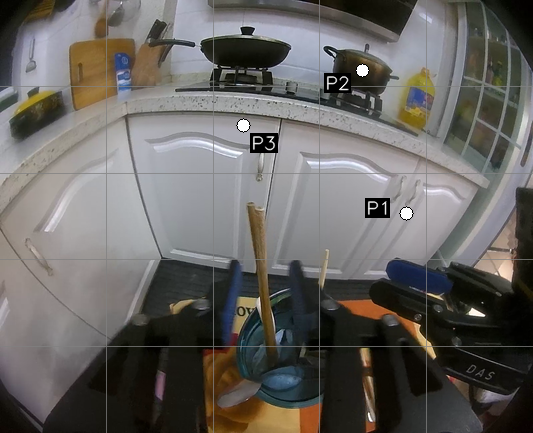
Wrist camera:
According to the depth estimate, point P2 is 0.514 m from the camera.
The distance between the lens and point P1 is 0.620 m.
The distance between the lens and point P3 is 0.477 m.
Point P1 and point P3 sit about 0.627 m from each other.
